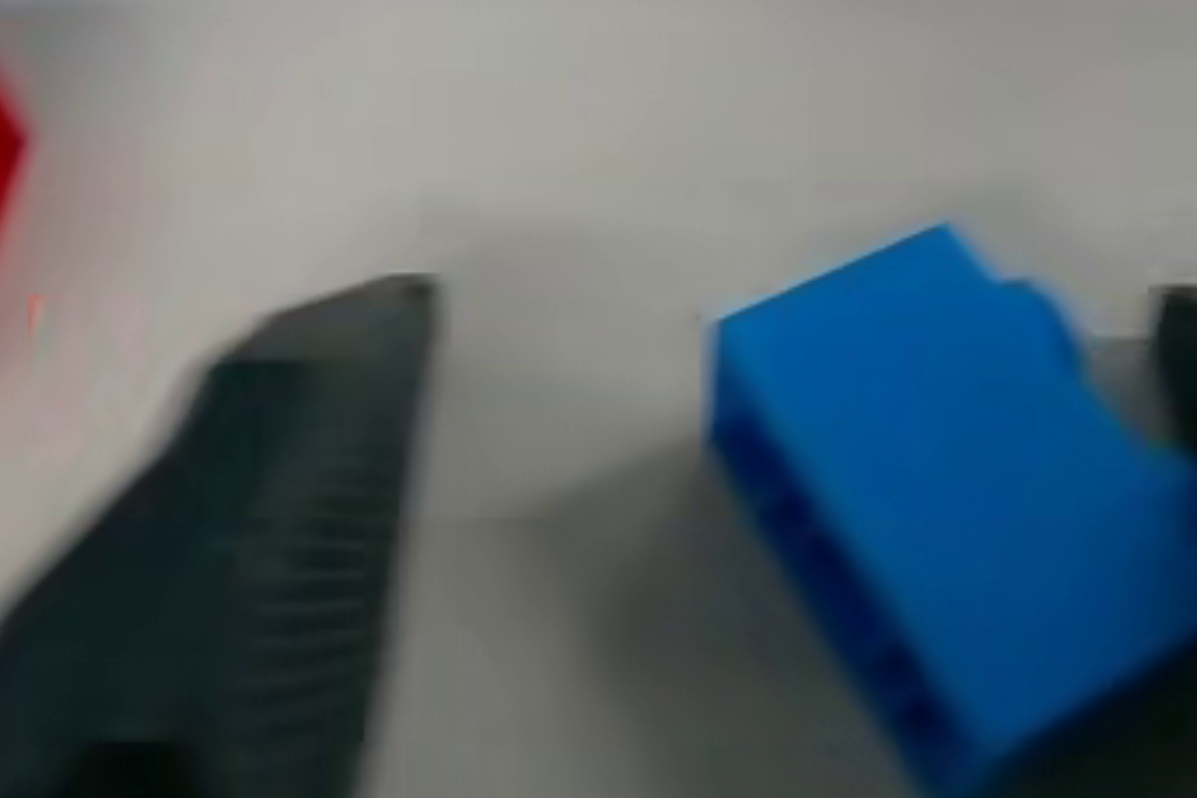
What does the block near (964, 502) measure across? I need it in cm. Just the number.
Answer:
2.5
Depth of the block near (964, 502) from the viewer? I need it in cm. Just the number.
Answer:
8.8
